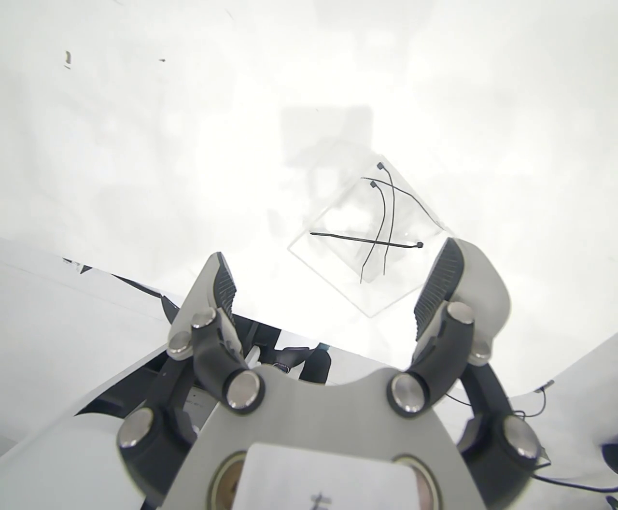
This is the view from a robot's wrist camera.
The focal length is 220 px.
Query: What is the depth value of the point at (449, 333)?
[1] 7 centimeters
[2] 2 centimeters
[3] 4 centimeters
Result: 1
Query: Camera-to-point at (178, 31) range?
[1] 15 centimeters
[2] 31 centimeters
Result: 1
Query: Is the point at (92, 19) less than 12 centimeters from the camera?
[1] No
[2] Yes
Result: 1
Query: Range to the point at (273, 198)?
[1] 9 centimeters
[2] 4 centimeters
[3] 19 centimeters
Result: 3
Query: Is the point at (532, 284) nearer to the point the photo was taken from than the point at (328, 335)?
[1] Yes
[2] No
Result: 1
Query: i need the depth for the point at (335, 262)
[1] 21 centimeters
[2] 14 centimeters
Result: 1
